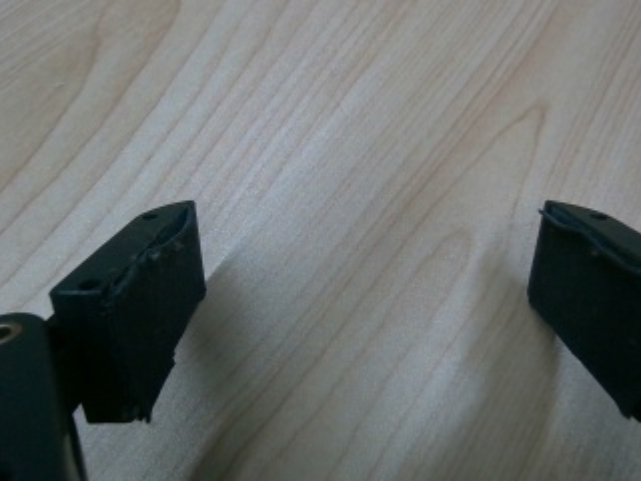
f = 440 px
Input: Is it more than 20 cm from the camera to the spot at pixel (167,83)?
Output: No.
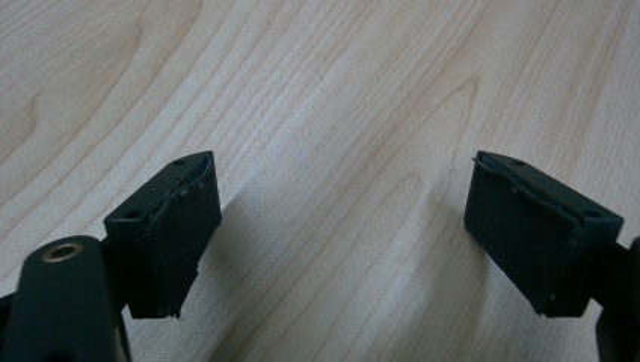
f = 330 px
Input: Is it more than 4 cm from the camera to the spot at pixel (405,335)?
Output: Yes.
